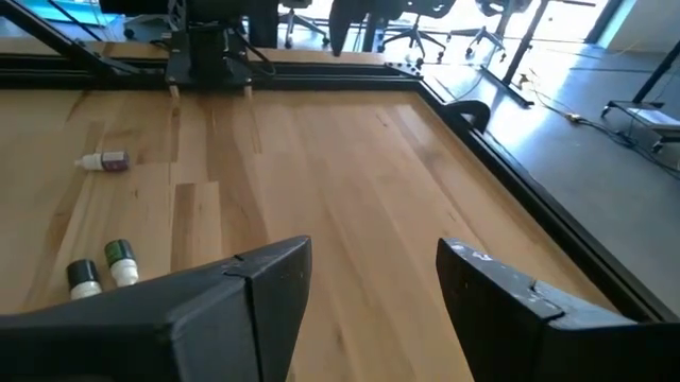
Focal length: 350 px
If the image gets a direction arrow showing which way the gripper must move to reach the bottle located at (112, 160), does it point right or left?
(A) right
(B) left
Answer: (B)
Which word, left or right, makes 'the bottle located at (112, 160) is not to the ___ of the gripper' true from the camera's view?
(A) left
(B) right
Answer: (B)
Reading the photo row by row from the top, which of the bottle located at (112, 160) or the white cap located at (123, 268) would you reach first?
(A) the white cap
(B) the bottle
Answer: (B)
If the wrist turned the camera toward the white cap located at (123, 268), would it be turning right or left?
(A) right
(B) left
Answer: (B)
